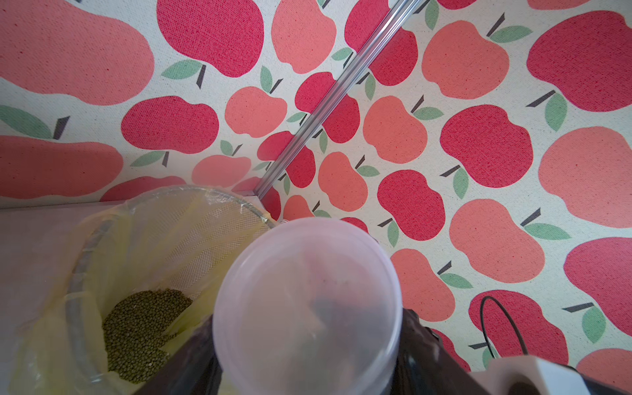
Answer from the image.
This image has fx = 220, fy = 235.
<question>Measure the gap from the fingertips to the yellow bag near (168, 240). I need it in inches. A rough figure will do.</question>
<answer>Close to 11 in.</answer>
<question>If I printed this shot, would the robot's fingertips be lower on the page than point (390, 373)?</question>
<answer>No.</answer>
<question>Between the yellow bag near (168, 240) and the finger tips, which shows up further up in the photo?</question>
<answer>The yellow bag near (168, 240) is further up in the photo.</answer>
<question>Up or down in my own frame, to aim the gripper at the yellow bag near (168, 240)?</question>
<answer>It's down in the gripper's frame.</answer>
